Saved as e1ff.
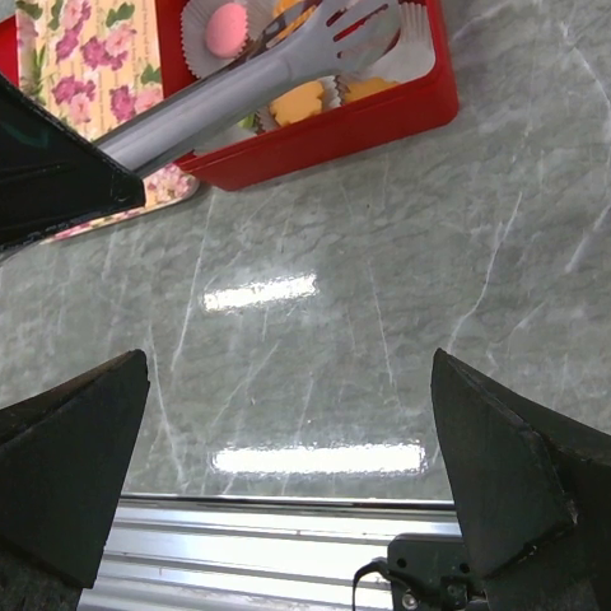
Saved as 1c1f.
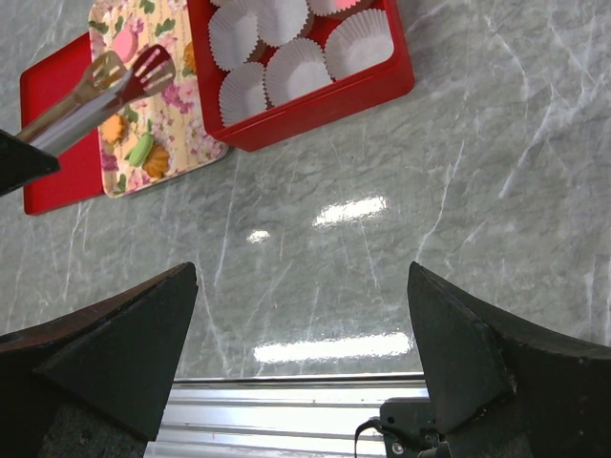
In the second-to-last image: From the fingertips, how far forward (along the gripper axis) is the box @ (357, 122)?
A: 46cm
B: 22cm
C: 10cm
B
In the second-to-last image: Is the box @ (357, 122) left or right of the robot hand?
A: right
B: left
A
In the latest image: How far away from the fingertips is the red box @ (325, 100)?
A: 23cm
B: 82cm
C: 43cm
A
